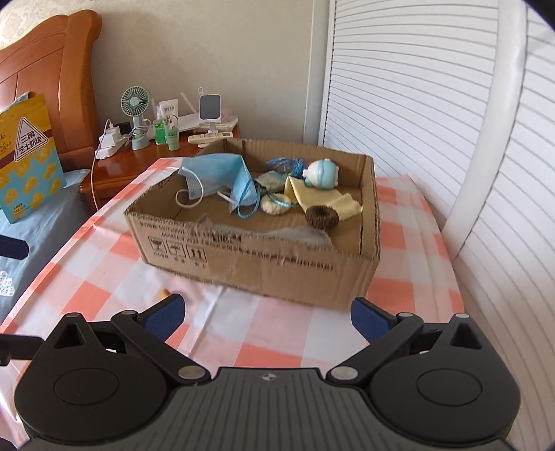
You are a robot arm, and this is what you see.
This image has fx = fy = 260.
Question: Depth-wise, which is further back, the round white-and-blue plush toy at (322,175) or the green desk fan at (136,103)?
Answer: Looks like the green desk fan.

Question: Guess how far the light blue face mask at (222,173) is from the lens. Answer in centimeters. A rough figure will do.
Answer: 36 cm or so.

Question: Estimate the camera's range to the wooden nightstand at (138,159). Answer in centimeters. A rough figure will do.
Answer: The depth is 67 cm.

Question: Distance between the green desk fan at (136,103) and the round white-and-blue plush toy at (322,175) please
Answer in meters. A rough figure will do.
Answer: Roughly 0.67 m in a straight line.

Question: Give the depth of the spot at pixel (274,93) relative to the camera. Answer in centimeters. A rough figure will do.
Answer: Its depth is about 89 cm.

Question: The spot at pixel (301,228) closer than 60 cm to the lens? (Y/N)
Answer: Y

